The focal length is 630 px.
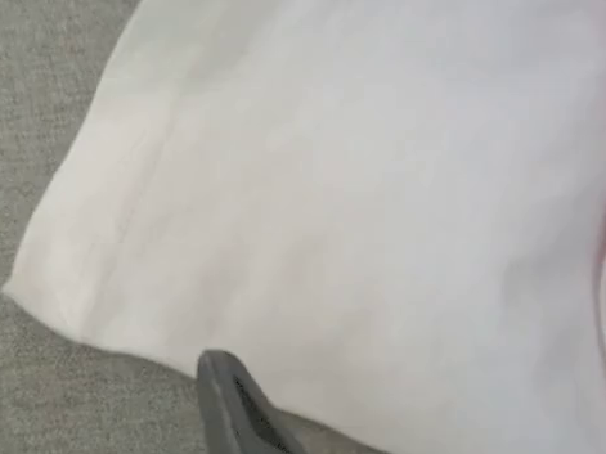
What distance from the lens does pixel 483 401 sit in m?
0.132

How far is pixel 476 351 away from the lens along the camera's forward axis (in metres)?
0.132

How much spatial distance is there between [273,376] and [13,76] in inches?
3.44

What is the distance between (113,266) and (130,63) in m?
0.042

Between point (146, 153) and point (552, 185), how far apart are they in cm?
7.7

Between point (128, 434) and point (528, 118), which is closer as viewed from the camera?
point (128, 434)

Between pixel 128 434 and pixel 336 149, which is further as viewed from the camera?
pixel 336 149

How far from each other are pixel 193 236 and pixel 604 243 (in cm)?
7.9

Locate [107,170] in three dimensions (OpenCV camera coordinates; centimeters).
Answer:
(-3.8, -1.2, 12.4)

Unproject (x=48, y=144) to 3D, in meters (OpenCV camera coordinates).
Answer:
(-0.054, -0.018, 0.131)

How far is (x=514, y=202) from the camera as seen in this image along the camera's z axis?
5.43 inches

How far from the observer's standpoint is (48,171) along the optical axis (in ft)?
0.421

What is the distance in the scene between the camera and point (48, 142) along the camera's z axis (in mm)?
132

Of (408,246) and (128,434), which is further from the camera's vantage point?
(408,246)

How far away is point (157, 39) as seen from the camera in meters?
0.128

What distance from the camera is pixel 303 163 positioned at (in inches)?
5.27

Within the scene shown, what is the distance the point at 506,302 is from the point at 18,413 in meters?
0.093

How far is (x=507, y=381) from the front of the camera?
13.3cm

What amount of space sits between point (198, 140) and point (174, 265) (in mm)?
26

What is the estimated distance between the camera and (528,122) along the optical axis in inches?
5.55

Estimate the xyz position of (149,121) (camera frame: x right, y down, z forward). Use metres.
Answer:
(-0.030, -0.022, 0.129)
